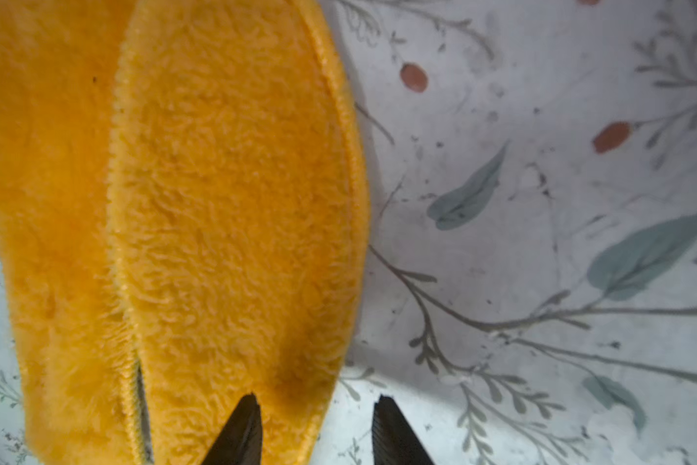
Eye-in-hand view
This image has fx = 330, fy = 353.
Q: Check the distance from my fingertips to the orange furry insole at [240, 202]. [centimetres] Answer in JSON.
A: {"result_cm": 6.3}
